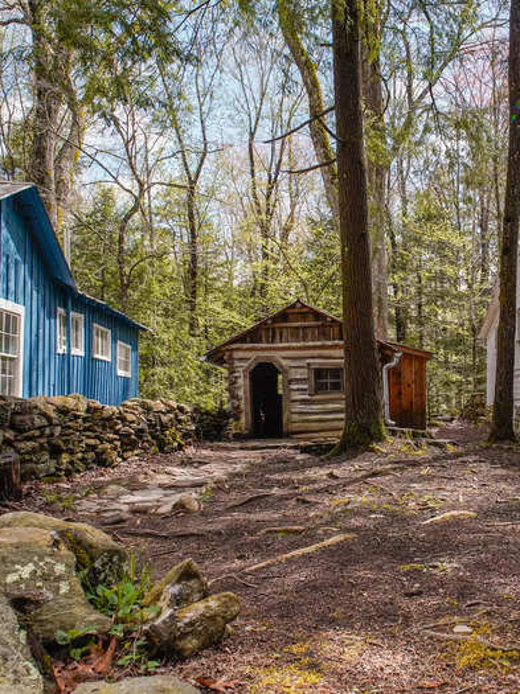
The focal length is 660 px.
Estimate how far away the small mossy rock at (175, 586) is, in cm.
367.2
